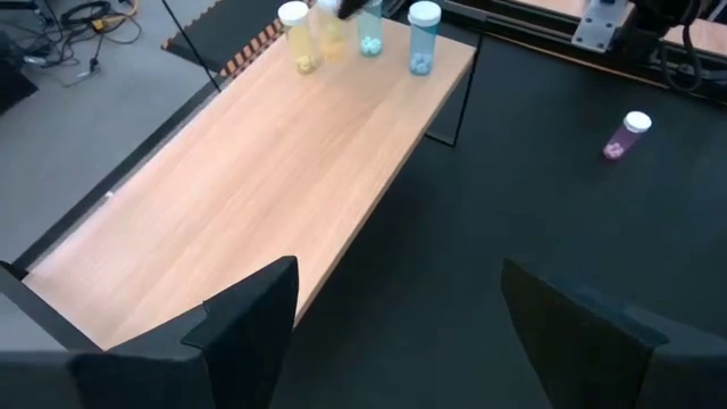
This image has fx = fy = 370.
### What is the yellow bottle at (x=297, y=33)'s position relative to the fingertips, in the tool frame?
2.9 in to the left; 3.6 in up; 10.7 in forward

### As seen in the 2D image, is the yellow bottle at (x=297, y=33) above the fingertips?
yes

